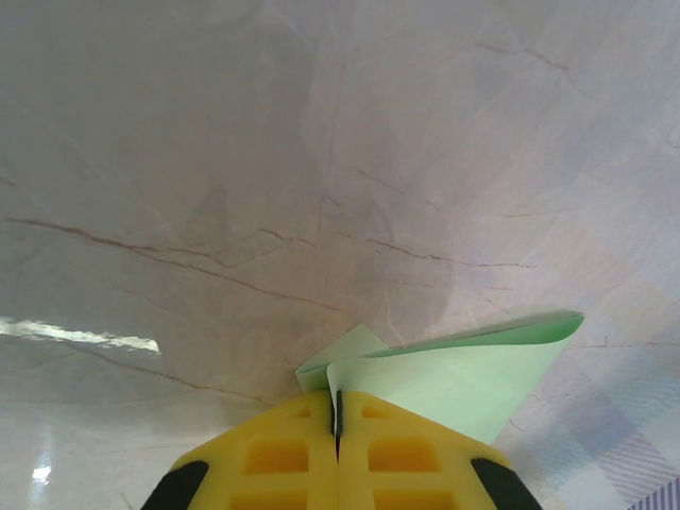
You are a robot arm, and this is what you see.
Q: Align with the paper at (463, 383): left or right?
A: Right.
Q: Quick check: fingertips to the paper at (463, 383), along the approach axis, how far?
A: 1.7 centimetres.
